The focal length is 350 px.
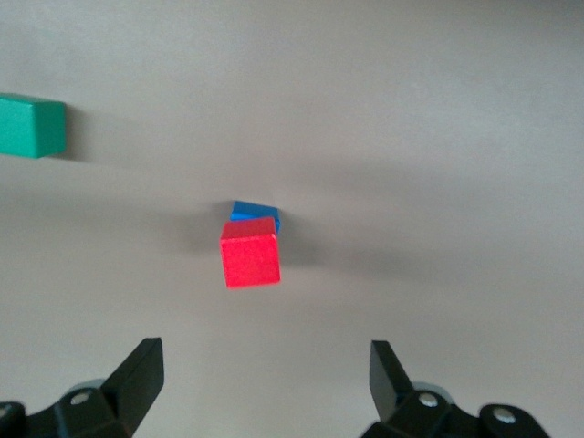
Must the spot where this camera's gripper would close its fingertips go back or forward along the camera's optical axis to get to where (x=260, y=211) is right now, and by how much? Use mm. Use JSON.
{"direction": "forward", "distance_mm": 221}

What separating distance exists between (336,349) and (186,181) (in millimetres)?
292

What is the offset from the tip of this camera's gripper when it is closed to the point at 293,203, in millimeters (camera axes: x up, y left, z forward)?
(78, -10, 238)

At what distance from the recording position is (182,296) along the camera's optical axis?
0.426m

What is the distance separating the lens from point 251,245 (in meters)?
0.320

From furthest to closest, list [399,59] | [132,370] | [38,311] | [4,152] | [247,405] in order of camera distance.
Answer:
[247,405]
[38,311]
[399,59]
[4,152]
[132,370]

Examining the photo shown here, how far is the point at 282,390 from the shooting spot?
48.6 cm

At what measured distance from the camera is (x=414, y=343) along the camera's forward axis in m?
0.482

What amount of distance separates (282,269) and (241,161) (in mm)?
139

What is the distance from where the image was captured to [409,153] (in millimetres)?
396

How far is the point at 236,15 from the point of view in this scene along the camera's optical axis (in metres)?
0.336

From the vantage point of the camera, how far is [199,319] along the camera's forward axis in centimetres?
43.9

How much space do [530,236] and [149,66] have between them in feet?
1.591

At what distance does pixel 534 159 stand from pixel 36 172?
1.815ft

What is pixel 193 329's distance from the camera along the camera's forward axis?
0.443m

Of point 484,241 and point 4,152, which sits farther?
point 484,241

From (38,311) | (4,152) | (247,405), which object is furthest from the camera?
(247,405)

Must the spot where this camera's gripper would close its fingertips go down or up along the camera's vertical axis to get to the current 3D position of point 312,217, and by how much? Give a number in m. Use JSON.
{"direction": "up", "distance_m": 0.063}

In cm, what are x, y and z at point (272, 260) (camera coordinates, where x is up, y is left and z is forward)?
(-3.7, 2.0, 32.5)

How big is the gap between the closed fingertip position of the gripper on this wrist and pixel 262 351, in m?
0.321

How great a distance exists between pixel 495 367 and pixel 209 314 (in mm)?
415

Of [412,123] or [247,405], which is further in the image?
[247,405]

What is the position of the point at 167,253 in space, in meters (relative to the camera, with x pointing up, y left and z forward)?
(-0.038, 0.147, 0.408)

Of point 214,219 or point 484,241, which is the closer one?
point 214,219

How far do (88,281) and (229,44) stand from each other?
30.8 centimetres

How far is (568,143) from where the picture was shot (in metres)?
0.408

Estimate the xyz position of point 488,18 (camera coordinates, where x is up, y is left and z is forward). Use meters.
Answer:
(0.206, -0.199, 0.358)
